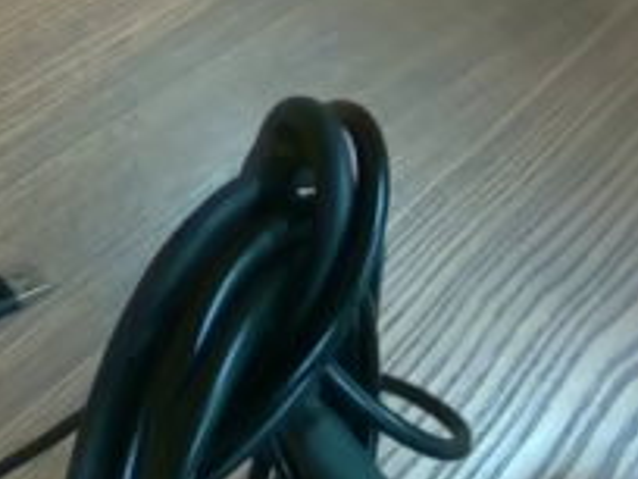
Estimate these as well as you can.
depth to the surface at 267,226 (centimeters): 11
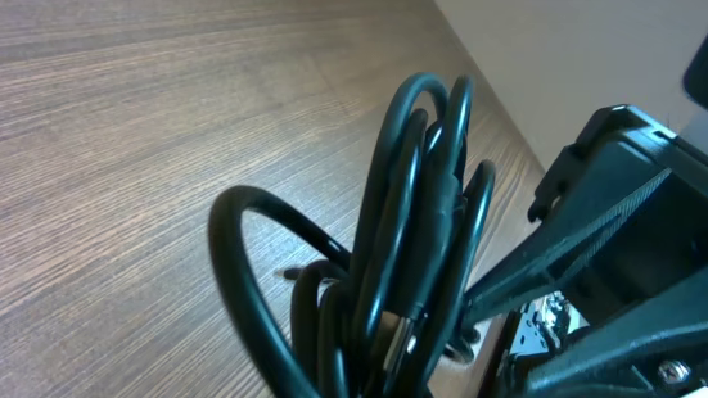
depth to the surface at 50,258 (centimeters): 27
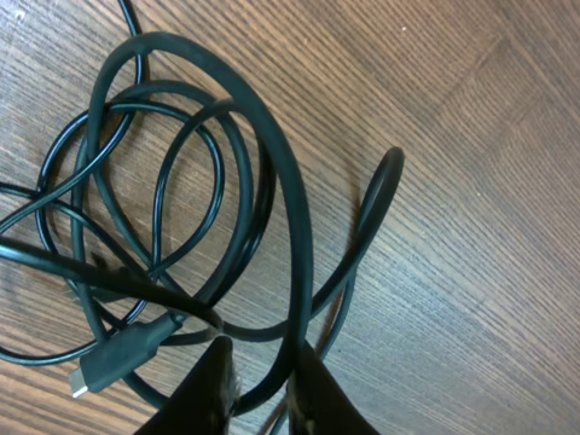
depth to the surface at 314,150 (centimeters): 16
